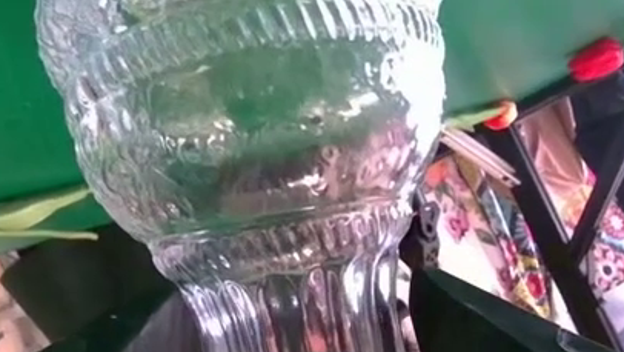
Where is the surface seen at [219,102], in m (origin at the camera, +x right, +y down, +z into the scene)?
(-0.015, -0.011, 0.077)

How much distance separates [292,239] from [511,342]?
3.5 cm

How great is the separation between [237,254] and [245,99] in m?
0.026

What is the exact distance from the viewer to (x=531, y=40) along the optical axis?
1.384ft

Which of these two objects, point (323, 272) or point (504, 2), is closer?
point (323, 272)

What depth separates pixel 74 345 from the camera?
0.066m

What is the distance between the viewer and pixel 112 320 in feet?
0.247

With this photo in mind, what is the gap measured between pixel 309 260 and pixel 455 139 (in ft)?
2.285

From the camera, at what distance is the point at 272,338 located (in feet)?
0.277

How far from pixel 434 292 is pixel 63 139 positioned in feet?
0.639

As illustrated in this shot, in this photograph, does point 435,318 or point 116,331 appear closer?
point 116,331

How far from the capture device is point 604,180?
637mm

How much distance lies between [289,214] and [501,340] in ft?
0.120

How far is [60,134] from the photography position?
0.713 feet

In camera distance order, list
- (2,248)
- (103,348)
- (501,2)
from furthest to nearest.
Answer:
(2,248) → (501,2) → (103,348)

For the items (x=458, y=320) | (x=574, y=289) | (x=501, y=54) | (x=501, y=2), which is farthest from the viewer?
(x=574, y=289)

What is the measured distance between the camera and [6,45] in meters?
0.144

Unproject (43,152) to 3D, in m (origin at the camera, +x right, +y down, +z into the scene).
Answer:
(-0.129, -0.011, 0.228)

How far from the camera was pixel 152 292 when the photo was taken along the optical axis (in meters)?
0.088

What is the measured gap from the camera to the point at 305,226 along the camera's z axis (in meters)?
0.082

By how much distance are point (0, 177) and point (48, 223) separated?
11.4cm

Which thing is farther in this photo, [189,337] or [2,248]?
[2,248]

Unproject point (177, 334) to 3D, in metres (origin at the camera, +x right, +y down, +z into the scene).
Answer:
(-0.024, 0.029, 0.086)
